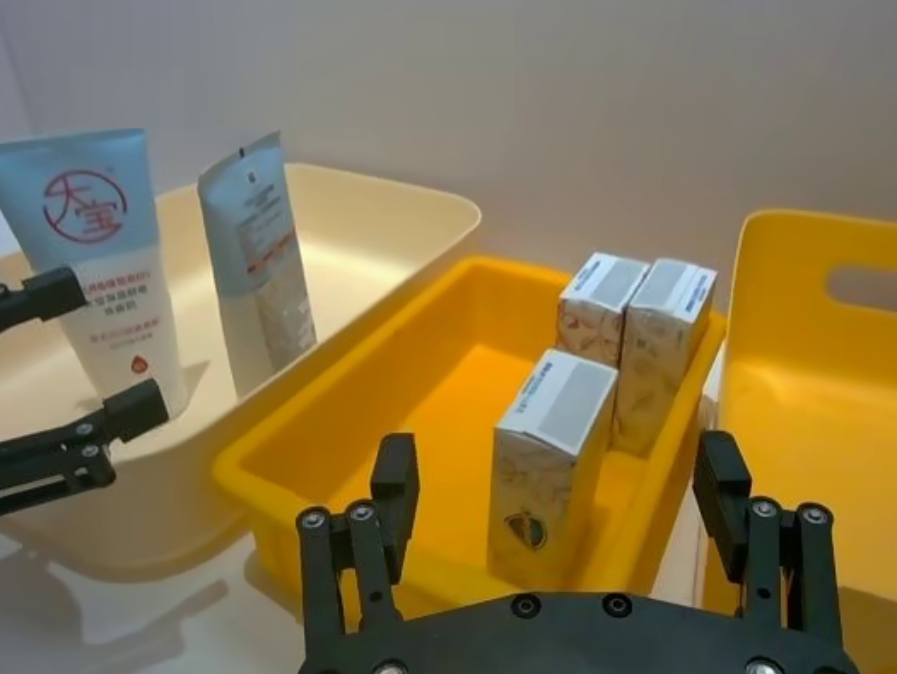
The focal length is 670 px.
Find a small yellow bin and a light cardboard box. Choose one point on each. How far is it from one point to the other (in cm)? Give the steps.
Small yellow bin: pixel (443, 366), depth ≈ 44.9 cm
Light cardboard box: pixel (668, 315), depth ≈ 34.0 cm
Difference across the image ≈ 13.0 cm
Depth difference = 44.9 − 34.0 = 10.9 cm
Straight-line distance = √(difference across the image² + depth difference²) = √(13.0² + 10.9²) = 17.0 cm
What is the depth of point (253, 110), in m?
0.601
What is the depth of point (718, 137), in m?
0.452
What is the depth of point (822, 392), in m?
0.458
